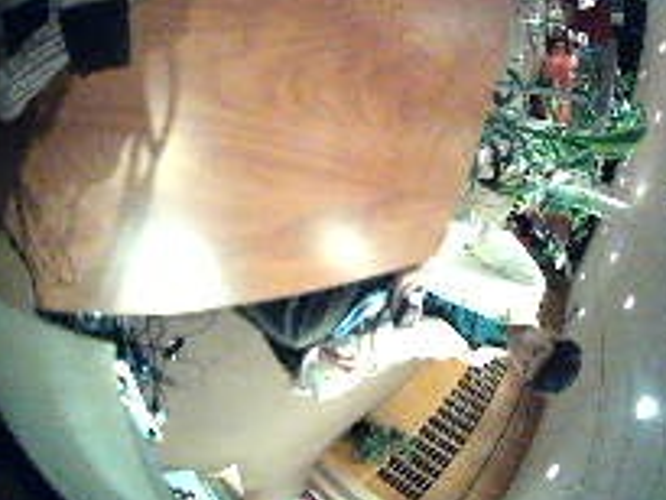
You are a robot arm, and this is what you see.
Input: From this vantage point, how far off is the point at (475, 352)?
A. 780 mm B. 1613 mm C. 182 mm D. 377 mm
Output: A
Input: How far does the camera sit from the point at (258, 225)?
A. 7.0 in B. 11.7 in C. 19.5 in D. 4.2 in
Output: A
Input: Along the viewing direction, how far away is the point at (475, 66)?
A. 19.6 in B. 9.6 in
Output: B
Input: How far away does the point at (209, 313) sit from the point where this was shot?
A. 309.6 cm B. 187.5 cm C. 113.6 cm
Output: C
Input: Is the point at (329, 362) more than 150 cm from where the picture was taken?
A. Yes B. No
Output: B
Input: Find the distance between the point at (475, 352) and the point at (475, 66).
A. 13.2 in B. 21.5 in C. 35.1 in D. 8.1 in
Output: C
